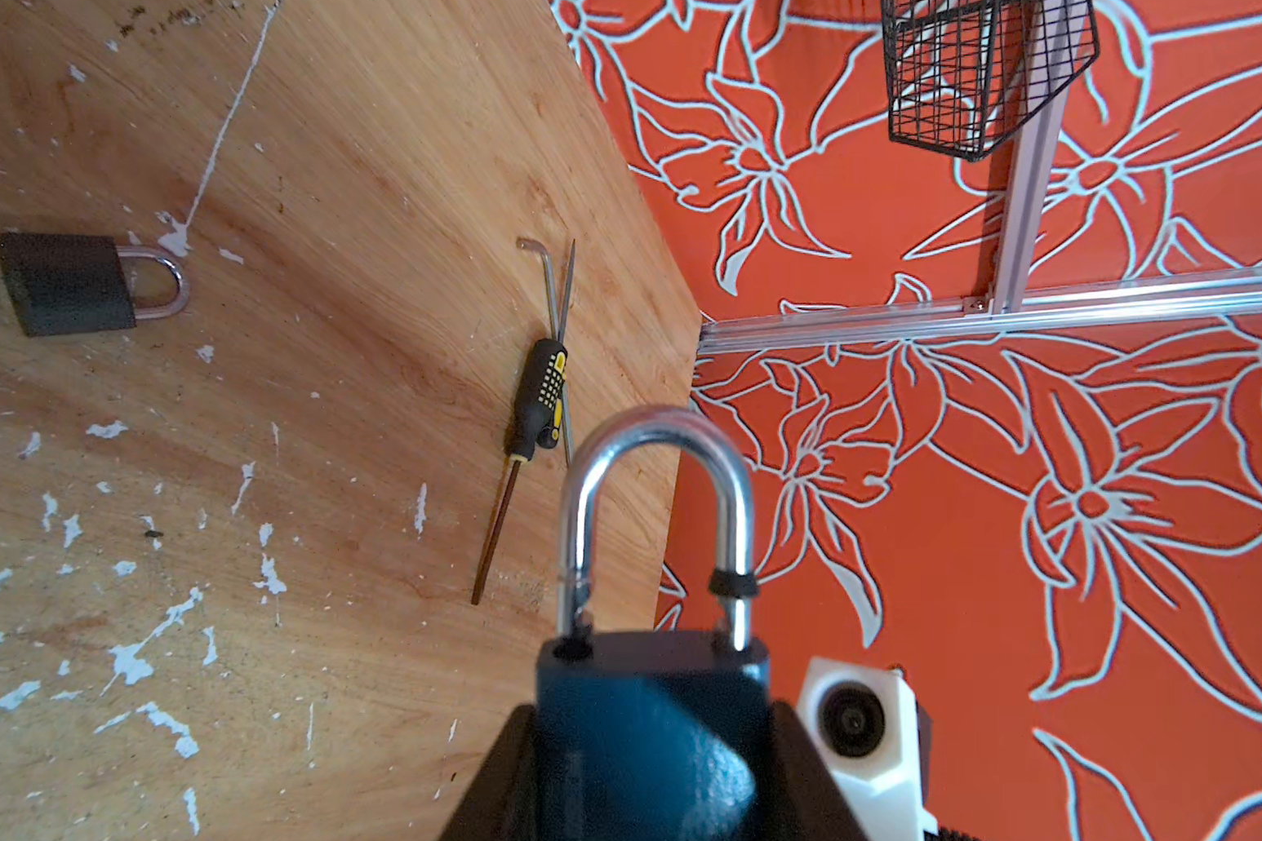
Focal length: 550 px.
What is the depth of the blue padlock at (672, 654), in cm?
8.7
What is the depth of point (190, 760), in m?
0.229
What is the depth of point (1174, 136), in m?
0.498
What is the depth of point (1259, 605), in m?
0.500
